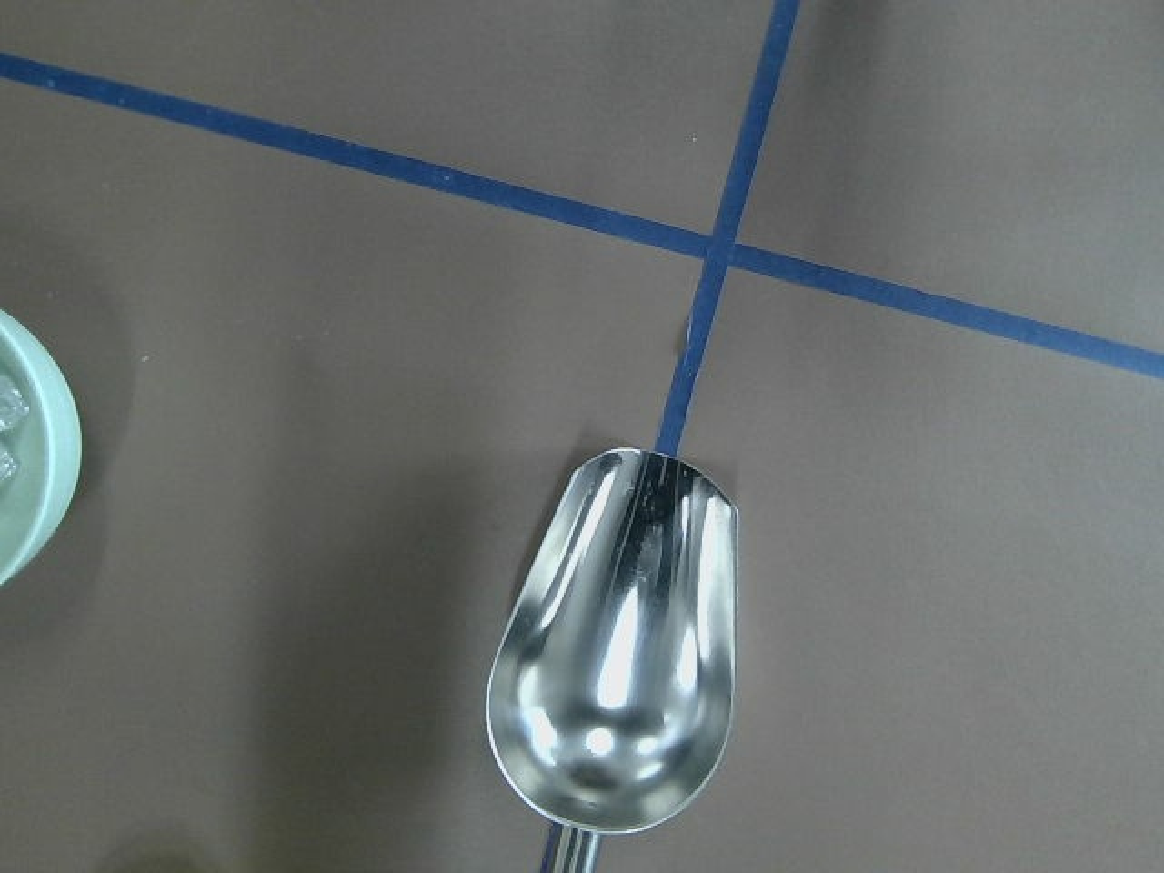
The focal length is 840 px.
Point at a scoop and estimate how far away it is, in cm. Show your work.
Position in the image: (612, 681)
Edge pixels: (605, 833), (618, 450)
Apparent span = √((618 - 605)² + (833 - 450)²) = 383 px
Real span ≈ 15.2 cm
Distance = focal length × real span / apparent span = 840 × 15.2 / 383 = 33.3 cm
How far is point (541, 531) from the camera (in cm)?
36.2
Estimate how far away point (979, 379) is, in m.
0.357
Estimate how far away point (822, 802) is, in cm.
37.1
